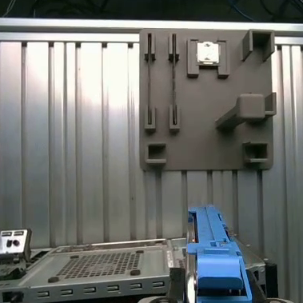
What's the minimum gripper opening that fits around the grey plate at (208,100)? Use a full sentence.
Measured across, the grey plate at (208,100) comes to 20.0 cm.
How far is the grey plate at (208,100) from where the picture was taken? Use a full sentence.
Looking through the camera, the grey plate at (208,100) is about 48.7 cm away.
